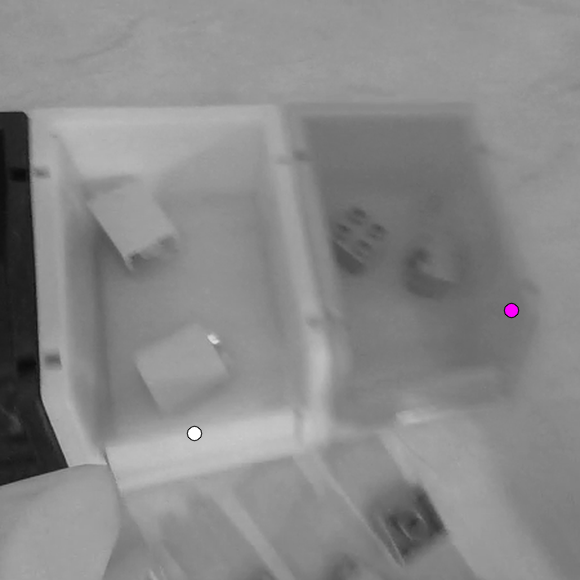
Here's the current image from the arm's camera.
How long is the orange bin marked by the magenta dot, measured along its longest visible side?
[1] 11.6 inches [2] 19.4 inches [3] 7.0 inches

3

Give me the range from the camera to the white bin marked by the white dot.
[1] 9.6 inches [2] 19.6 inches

1

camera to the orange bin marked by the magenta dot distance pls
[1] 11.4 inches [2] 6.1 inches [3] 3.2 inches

1

